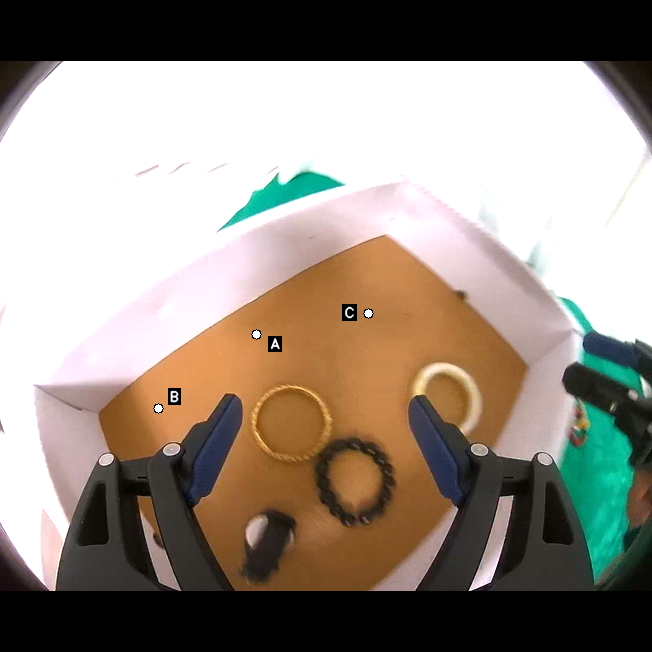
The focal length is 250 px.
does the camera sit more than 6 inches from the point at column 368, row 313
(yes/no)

yes

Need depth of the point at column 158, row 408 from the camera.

7.5 inches

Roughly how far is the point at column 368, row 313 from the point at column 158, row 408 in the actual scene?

9.4 inches

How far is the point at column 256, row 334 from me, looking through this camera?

9.6 inches

